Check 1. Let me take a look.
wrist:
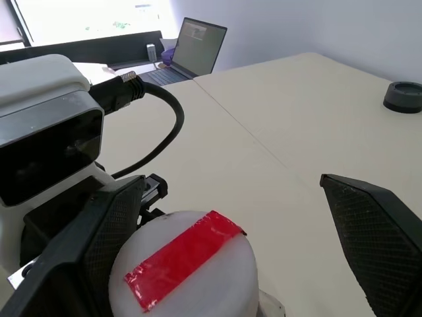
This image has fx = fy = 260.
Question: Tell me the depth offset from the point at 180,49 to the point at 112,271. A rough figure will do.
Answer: About -1.03 meters.

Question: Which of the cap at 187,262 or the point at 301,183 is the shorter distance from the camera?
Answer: The cap at 187,262.

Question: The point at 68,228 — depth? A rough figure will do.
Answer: About 0.07 meters.

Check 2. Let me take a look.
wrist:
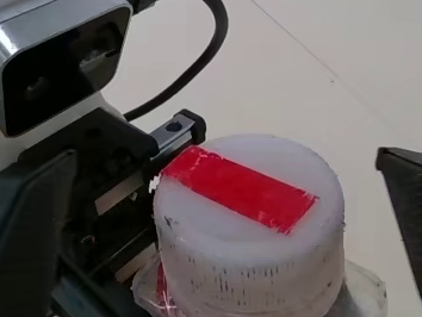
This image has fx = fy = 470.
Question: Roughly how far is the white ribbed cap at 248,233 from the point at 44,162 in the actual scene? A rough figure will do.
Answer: About 0.04 meters.

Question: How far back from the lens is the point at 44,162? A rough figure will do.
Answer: About 0.09 meters.

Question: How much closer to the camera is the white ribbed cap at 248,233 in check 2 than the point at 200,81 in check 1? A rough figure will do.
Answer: 0.58 meters.

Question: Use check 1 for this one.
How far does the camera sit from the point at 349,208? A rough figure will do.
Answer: About 0.08 meters.

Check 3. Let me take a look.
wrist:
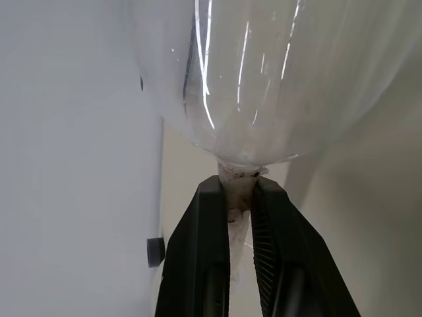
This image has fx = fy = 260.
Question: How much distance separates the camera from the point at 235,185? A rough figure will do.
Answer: About 0.08 meters.

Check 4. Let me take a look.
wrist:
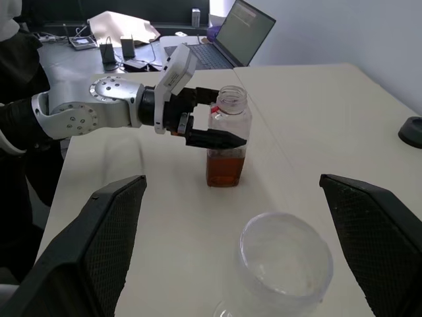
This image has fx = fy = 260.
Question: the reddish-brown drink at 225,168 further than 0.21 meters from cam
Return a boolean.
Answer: True

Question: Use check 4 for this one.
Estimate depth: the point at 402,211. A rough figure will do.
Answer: About 0.07 meters.

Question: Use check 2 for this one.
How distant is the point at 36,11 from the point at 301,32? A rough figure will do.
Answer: About 0.46 meters.

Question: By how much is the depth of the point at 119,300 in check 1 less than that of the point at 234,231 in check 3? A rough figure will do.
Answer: 0.03 meters.

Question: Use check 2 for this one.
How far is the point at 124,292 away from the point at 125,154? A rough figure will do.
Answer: About 0.04 meters.

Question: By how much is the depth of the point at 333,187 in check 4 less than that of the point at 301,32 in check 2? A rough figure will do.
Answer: 0.44 meters.

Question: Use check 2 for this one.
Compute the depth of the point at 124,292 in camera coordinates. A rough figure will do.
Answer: About 0.13 meters.

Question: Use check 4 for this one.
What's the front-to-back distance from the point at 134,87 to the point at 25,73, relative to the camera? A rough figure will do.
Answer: About 0.26 meters.

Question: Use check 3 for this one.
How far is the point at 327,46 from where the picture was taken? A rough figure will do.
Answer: About 0.07 meters.

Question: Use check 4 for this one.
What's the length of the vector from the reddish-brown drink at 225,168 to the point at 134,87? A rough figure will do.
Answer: About 0.17 meters.

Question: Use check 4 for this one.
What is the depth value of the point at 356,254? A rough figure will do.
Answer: About 0.08 meters.

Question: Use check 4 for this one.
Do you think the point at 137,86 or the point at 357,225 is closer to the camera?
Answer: The point at 357,225.

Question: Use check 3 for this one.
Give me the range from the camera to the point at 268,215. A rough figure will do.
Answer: About 0.07 meters.

